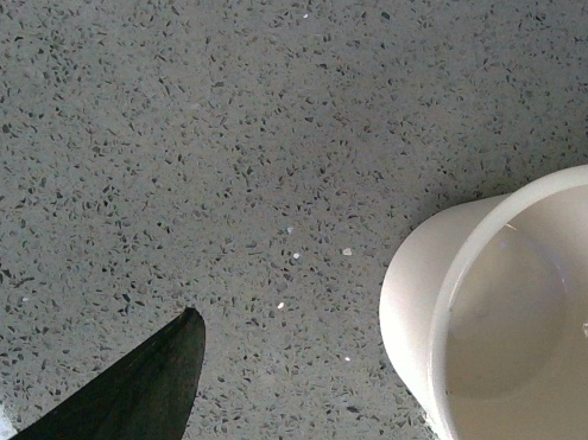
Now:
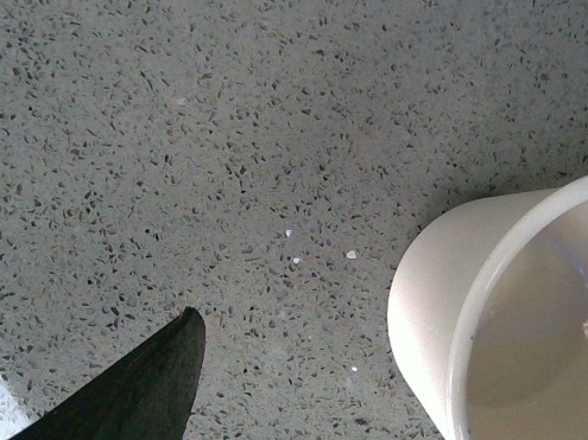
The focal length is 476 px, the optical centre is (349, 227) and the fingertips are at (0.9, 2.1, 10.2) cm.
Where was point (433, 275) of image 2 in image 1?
[419, 271]
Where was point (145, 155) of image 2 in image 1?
[160, 155]
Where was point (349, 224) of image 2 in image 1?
[346, 223]
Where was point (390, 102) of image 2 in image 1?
[386, 113]
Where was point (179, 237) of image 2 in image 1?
[189, 231]
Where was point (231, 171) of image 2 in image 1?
[238, 171]
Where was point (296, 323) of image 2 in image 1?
[294, 314]
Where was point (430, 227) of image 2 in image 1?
[420, 227]
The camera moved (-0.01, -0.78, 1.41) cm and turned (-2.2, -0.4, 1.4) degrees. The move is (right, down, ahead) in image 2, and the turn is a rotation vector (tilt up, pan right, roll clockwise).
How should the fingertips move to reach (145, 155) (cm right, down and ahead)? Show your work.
Same point in image 1: (160, 155)
Lens distortion: small
With the camera's turn undone = (160, 155) rotated by (2.2, 0.4, -1.4) degrees = (161, 141)
Parallax in x = 161 − 145 = 16 px
Pixels from centre = 161 − 349 = -188 px
Depth = (focal length × move right − pixels from centre × move ahead) / parallax = (476 × (-0.01) − (-188) × 1.41) / 16 = (-4.76 − (-265.08)) / 16 = 260.32 / 16 = 16.3 cm
Right of the camera = (x − centre x) × depth / focal length = (145 − 349) × 16.3 / 476 = -7.0 cm
Down from the camera = (y − centre y) × depth / focal length = (155 − 227) × 16.3 / 476 = -2.5 cm
Offset = (right, down, depth) − fingertips = (-7.0, -2.5, 16.3) − (0.9, 2.1, 10.2) = (-7.9, -4.6, 6.1) cm
Is that point where the fingertips would close? no
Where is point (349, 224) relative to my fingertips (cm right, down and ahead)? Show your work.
Same point in image 1: (346, 223)
Lens distortion: small
With the camera's turn undone = (346, 223) rotated by (2.2, 0.4, -1.4) degrees = (349, 205)
Parallax in y = 205 − 224 = -19 px
Pixels from centre = 205 − 227 = -22 px
Depth = (focal length × move down − pixels from centre × move ahead) / parallax = (476 × (-0.78) − (-22) × 1.41) / (-19) = (-371.28 − (-31.02)) / (-19) = -340.26 / (-19) = 17.9 cm
Right of the camera = (x − centre x) × depth / focal length = (349 − 349) × 17.9 / 476 = 0.0 cm
Down from the camera = (y − centre y) × depth / focal length = (224 − 227) × 17.9 / 476 = -0.1 cm
Offset = (right, down, depth) − fingertips = (0.0, -0.1, 17.9) − (0.9, 2.1, 10.2) = (-0.9, -2.2, 7.7) cm
Is that point where the fingertips would close? no
